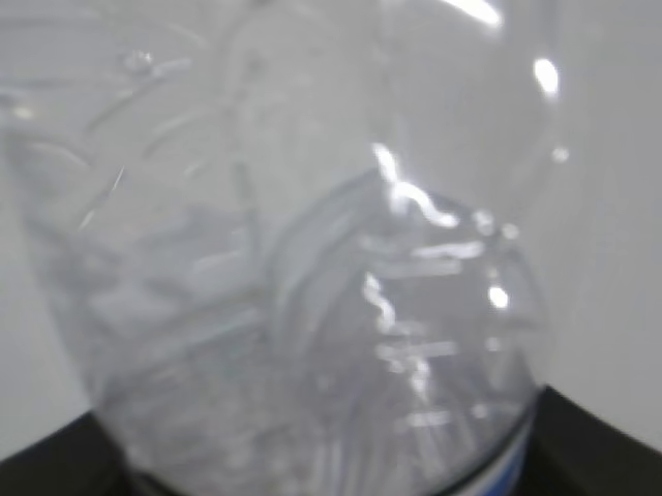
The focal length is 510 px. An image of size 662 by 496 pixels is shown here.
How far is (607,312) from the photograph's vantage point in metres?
0.28

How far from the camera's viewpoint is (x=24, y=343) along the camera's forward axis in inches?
11.06

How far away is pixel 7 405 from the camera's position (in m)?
0.27

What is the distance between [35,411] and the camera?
0.926 ft

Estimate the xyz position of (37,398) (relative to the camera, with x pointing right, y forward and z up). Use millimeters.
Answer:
(-164, 284, -94)

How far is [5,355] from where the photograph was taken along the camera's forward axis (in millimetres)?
271

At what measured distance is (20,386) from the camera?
0.909ft

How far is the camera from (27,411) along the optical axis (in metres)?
0.28

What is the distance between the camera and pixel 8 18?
0.29m

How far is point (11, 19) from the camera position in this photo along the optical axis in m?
0.29

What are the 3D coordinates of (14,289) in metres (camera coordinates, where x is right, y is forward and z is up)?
(-0.173, 0.278, -0.033)
